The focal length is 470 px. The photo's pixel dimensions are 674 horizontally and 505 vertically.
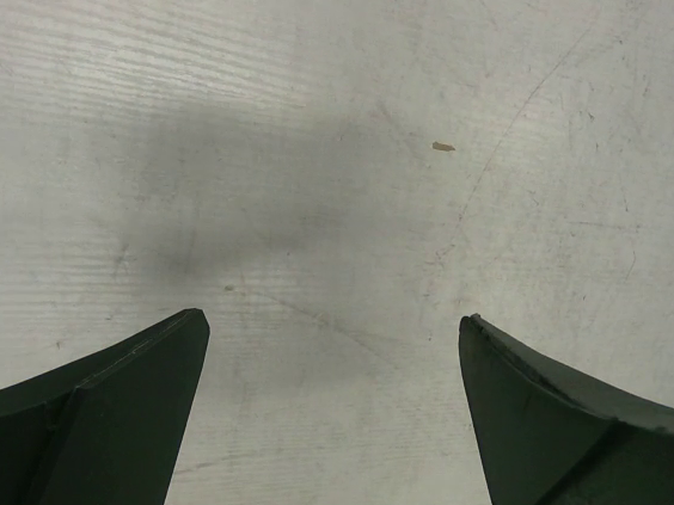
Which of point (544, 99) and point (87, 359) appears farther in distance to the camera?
point (544, 99)

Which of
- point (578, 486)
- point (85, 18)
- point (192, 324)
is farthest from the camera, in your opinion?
point (85, 18)

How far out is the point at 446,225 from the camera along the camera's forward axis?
9.60 inches

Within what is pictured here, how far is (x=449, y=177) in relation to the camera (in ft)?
0.779

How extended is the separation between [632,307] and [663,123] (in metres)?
0.115

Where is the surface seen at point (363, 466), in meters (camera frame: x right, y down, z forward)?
(0.016, 0.125, 0.268)

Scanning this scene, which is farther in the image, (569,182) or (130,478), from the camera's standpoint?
(569,182)

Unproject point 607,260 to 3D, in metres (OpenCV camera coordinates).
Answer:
(0.166, 0.005, 0.283)

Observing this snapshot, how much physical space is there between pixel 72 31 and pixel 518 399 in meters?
0.194

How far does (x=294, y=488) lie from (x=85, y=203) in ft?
0.603

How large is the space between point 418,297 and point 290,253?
0.074 m

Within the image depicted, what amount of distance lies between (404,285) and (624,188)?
0.483 feet

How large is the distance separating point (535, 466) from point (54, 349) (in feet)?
0.651

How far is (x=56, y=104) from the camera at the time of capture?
0.596 ft

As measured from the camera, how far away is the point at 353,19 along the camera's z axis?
0.205m

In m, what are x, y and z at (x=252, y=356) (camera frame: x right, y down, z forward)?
(-0.041, 0.051, 0.231)

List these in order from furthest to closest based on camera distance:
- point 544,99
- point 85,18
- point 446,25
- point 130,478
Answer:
1. point 544,99
2. point 446,25
3. point 85,18
4. point 130,478

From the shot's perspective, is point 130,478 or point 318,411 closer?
point 130,478

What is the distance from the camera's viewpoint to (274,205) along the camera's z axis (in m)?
0.216

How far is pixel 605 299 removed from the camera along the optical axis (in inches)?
11.43

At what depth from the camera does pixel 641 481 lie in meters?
0.055

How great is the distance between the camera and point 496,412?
11.0 cm

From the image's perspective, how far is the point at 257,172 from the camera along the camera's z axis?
210mm
